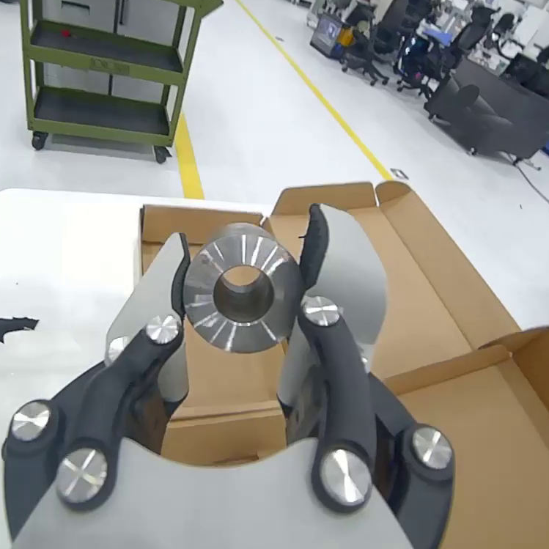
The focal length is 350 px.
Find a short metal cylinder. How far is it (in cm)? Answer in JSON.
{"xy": [249, 313], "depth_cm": 11.3}
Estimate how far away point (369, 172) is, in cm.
225.6
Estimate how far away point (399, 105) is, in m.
3.437
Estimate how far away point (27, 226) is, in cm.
55.0
